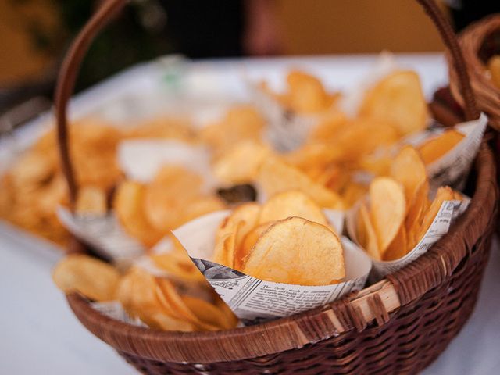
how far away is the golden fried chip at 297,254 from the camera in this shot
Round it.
Depth: 45cm.
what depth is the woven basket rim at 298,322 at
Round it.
About 43cm from the camera.
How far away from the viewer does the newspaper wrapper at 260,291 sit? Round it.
It's 44cm away.
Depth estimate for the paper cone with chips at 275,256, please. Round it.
Maybe 45cm.
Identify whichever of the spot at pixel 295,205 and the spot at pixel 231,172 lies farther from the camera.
I'd go with the spot at pixel 231,172.
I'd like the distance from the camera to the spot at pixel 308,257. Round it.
Roughly 45cm.
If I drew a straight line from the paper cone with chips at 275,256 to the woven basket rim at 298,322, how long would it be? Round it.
Around 4cm.
